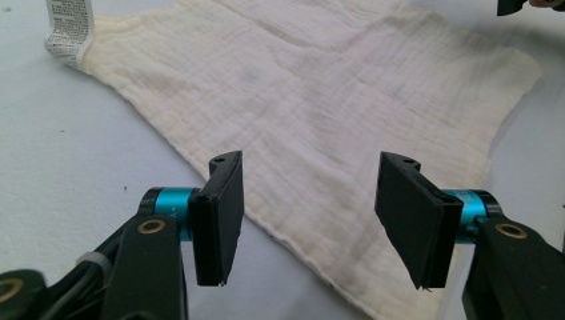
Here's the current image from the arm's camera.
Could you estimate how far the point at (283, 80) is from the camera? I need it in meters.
Approximately 0.218 meters
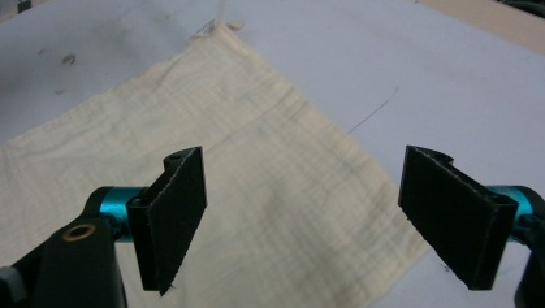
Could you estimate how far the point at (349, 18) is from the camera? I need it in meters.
Approximately 0.299 meters
